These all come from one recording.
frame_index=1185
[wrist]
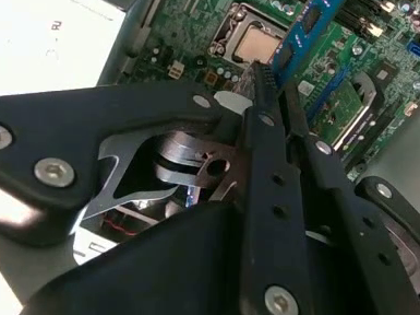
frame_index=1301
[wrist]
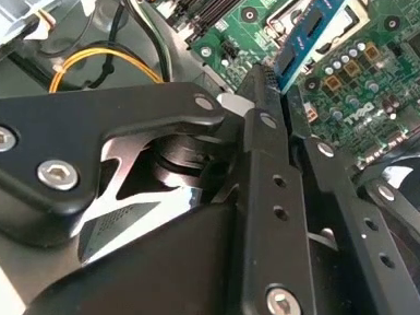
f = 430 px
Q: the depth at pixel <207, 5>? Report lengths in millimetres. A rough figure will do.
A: around 302 millimetres
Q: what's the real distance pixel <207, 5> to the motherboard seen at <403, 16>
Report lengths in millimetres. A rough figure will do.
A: around 144 millimetres
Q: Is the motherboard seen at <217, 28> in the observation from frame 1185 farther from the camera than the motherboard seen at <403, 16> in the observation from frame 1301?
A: yep
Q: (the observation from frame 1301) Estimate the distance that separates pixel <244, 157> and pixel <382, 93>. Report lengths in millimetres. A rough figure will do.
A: around 272 millimetres
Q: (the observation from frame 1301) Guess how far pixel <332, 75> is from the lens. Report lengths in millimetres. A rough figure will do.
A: around 329 millimetres
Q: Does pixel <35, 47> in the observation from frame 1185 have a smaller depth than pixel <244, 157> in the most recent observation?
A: nope
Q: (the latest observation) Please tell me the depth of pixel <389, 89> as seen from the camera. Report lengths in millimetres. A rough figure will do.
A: around 334 millimetres
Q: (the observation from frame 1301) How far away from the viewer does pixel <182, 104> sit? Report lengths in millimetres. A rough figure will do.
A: around 112 millimetres
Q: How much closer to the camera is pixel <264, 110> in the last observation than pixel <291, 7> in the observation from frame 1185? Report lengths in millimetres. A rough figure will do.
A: 212 millimetres
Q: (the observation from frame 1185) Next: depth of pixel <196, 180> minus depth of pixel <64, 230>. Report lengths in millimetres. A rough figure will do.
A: around 39 millimetres
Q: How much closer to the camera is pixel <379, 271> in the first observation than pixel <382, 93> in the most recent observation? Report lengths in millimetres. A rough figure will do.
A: 254 millimetres
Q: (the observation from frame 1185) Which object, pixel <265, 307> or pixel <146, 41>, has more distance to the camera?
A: pixel <146, 41>
